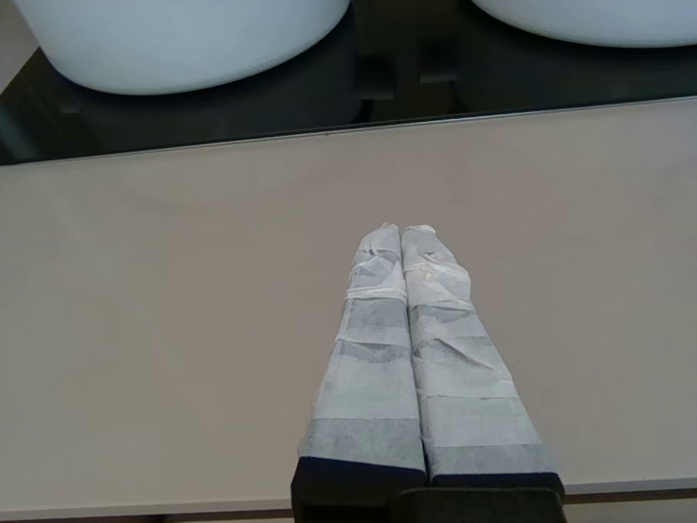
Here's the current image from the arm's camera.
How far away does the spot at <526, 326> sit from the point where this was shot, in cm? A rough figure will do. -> about 27cm
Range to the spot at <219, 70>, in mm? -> about 444mm
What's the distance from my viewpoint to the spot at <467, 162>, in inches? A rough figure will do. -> about 14in
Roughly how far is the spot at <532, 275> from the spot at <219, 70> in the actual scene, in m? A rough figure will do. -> about 0.32m
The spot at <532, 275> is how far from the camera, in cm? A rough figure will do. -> about 29cm
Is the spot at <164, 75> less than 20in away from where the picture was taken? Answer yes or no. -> yes
